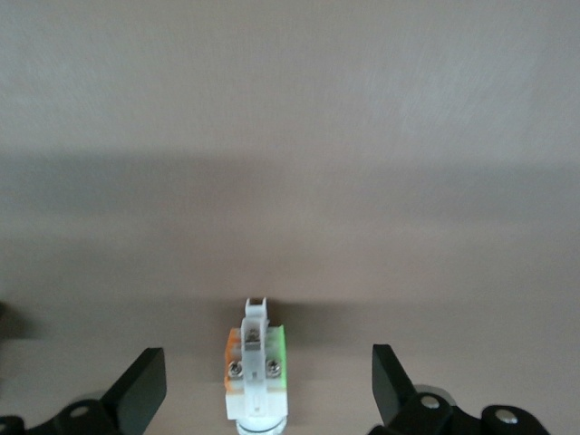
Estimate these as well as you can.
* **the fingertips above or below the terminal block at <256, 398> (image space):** Above.
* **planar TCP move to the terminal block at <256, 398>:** 8 mm to the left, 27 mm down.
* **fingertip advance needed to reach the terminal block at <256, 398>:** 8 mm.
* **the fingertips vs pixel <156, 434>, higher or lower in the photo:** Higher.
